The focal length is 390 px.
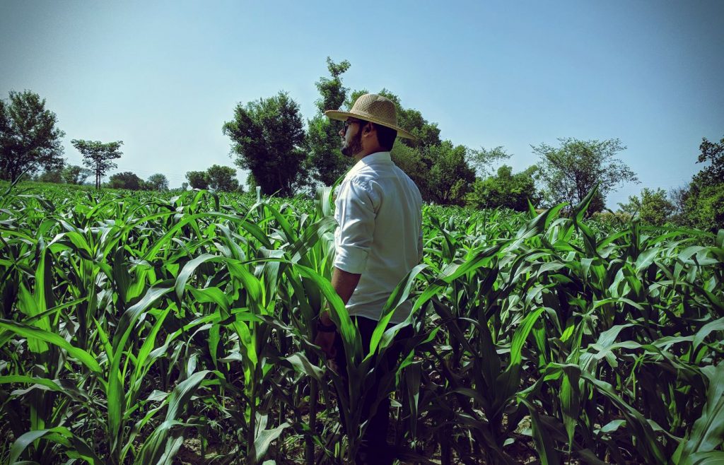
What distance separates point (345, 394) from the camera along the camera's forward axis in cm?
130

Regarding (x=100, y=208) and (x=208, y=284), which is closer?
(x=208, y=284)

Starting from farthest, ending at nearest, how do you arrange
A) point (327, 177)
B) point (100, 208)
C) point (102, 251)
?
1. point (327, 177)
2. point (100, 208)
3. point (102, 251)

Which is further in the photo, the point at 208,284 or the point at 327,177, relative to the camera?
the point at 327,177

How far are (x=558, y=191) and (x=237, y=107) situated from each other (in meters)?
38.0

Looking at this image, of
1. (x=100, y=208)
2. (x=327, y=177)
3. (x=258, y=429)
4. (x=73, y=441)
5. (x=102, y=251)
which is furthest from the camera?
(x=327, y=177)

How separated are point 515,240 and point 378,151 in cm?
64

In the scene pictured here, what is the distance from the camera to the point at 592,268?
1677 millimetres

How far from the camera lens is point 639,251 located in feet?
7.17

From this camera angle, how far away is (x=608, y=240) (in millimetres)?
1936

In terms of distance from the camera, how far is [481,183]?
4156 centimetres

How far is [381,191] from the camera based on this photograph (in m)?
1.46

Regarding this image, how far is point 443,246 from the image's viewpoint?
2078 millimetres

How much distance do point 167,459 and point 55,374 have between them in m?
0.60

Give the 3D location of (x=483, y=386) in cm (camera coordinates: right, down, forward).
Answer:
(42, 53, 134)

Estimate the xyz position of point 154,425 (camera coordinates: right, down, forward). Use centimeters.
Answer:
(-92, 85, 171)

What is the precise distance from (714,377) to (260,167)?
42.2 meters

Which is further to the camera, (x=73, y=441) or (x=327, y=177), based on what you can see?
(x=327, y=177)

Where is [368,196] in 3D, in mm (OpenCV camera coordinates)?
(25, -135, 1439)

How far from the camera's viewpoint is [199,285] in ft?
6.23

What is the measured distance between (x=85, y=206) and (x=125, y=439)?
2.95m

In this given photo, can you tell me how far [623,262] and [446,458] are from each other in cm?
113

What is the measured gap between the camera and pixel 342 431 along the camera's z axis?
156 cm
